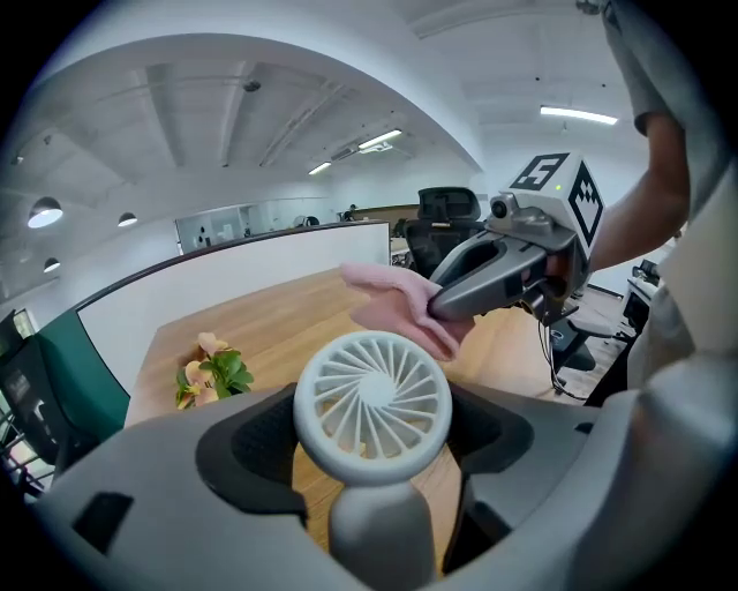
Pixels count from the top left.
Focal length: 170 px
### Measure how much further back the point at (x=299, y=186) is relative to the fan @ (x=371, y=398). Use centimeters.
approximately 530.5 cm

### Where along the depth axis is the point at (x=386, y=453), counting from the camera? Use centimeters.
approximately 6.5 cm

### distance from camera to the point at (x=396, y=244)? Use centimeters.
approximately 189.4 cm

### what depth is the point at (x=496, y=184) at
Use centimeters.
approximately 290.3 cm

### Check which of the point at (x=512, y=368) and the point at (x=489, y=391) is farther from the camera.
the point at (x=512, y=368)

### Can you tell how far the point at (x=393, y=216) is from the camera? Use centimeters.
approximately 467.4 cm

